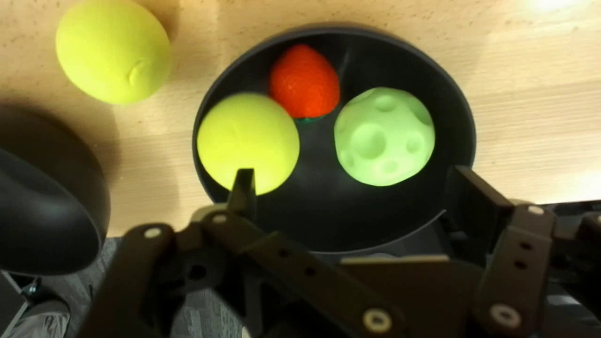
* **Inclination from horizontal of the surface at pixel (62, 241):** 63°
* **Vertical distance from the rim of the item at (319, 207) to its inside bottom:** 6.2 centimeters
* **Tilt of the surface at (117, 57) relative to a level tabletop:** 31°
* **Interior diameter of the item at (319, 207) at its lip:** 16.3 centimeters
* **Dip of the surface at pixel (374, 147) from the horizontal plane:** 33°
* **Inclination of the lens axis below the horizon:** 49°
